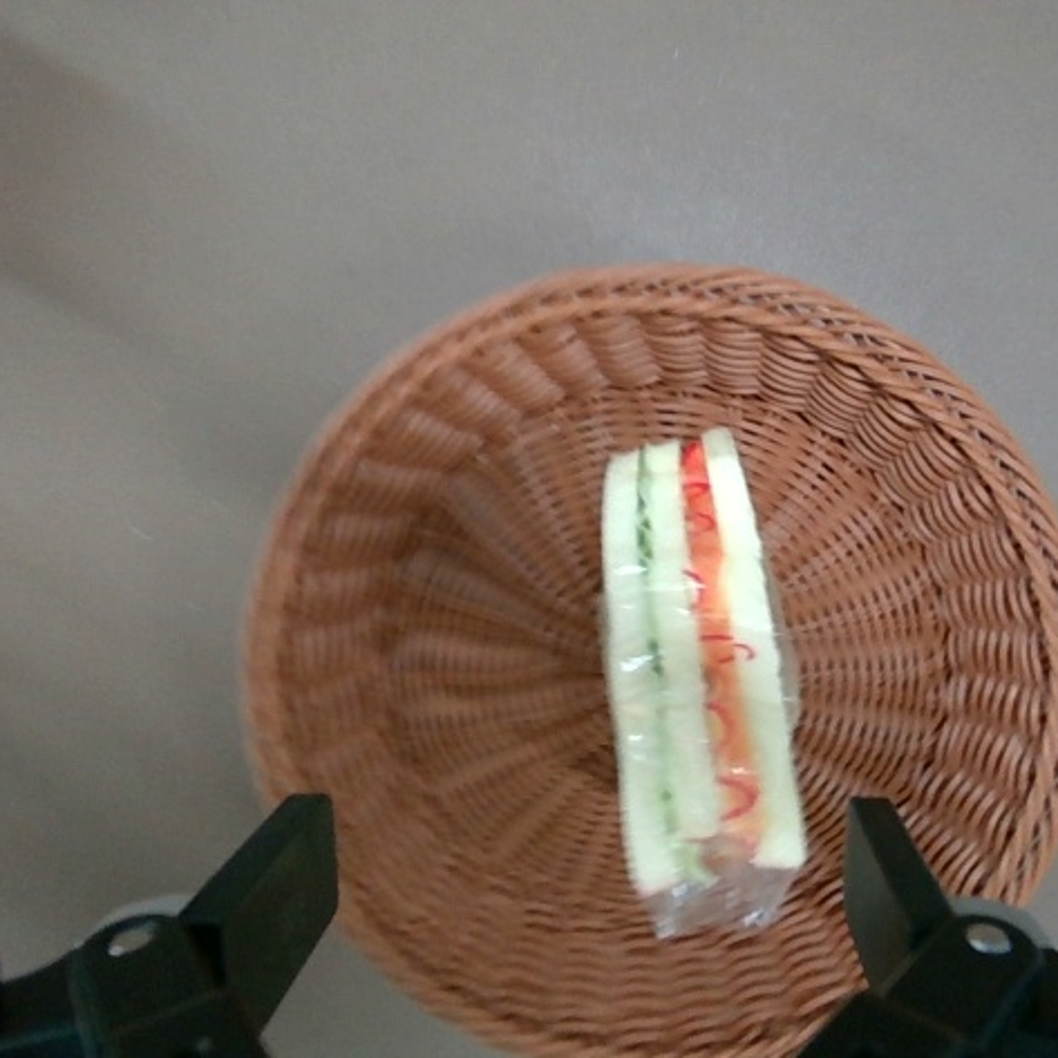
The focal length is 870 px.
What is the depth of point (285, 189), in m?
0.336
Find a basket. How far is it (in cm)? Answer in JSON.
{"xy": [410, 634], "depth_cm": 34.3}
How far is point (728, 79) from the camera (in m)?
0.324
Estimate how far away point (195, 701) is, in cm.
36.3
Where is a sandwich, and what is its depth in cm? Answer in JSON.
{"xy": [703, 676], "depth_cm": 24.9}
